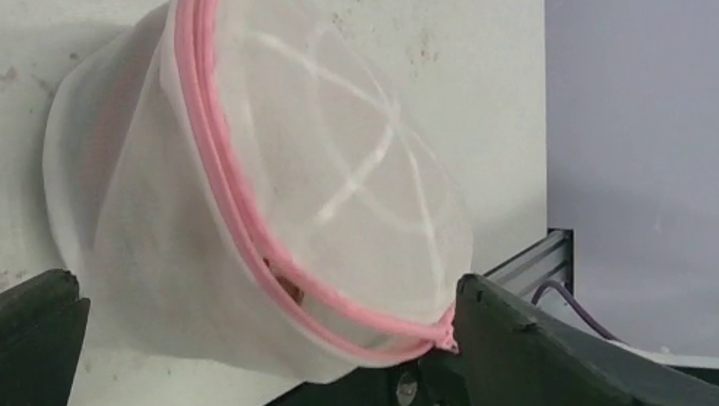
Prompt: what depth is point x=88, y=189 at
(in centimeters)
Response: 24.9 centimetres

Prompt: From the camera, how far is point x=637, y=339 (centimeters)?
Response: 79.0 centimetres

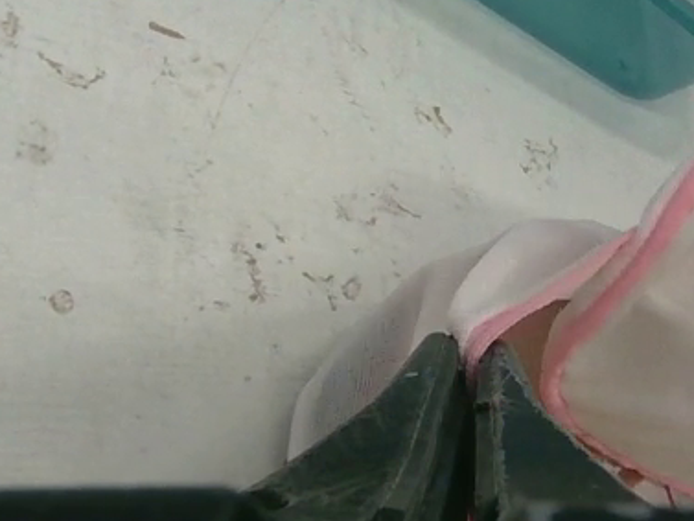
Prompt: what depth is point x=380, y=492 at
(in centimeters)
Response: 7.8 centimetres

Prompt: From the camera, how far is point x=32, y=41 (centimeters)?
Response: 26.8 centimetres

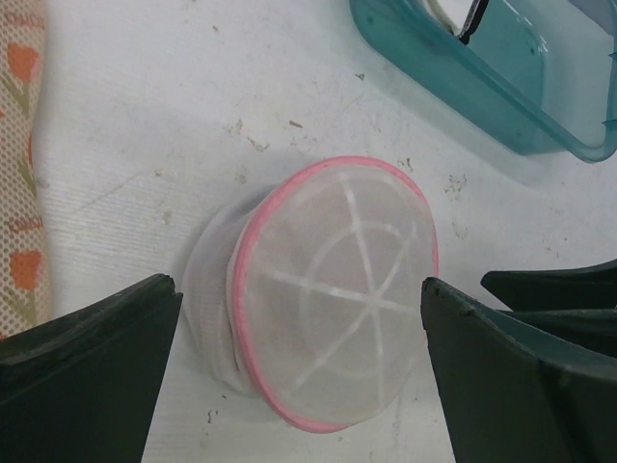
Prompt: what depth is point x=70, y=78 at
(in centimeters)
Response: 27.8 centimetres

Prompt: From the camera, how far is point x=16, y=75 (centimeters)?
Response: 23.2 centimetres

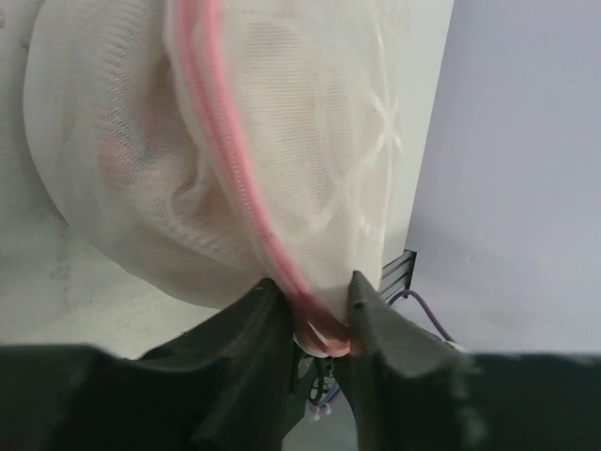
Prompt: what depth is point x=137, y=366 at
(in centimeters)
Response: 4.2 centimetres

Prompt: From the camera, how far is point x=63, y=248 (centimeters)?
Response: 18.9 centimetres

